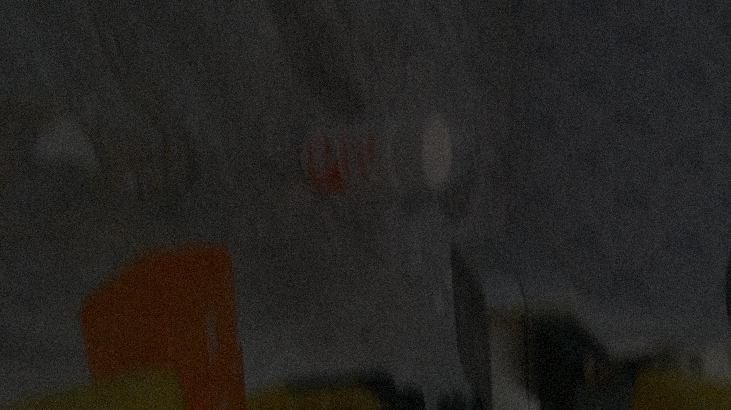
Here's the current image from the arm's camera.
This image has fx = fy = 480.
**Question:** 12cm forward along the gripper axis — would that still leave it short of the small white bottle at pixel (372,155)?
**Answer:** yep

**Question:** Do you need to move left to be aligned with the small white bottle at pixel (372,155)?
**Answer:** yep

